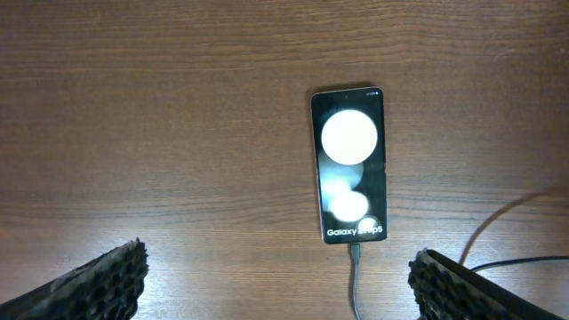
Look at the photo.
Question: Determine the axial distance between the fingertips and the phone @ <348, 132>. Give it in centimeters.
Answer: 20.6

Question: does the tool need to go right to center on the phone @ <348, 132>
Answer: Yep

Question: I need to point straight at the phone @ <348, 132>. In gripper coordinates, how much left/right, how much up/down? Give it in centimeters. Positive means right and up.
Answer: (6.5, -3.2)

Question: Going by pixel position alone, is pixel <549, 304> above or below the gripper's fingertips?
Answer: Below

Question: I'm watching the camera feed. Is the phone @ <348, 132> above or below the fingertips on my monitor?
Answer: Above

